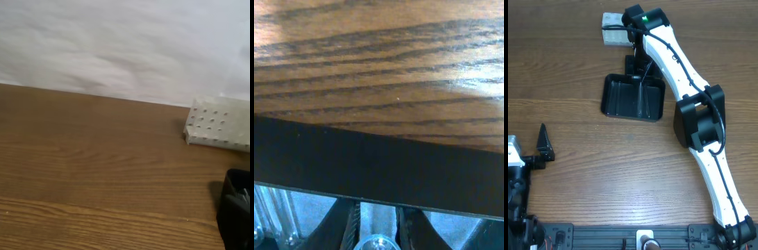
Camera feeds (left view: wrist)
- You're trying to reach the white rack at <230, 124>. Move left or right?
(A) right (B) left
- (A) right
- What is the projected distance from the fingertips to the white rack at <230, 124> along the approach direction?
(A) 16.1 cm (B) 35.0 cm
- (B) 35.0 cm
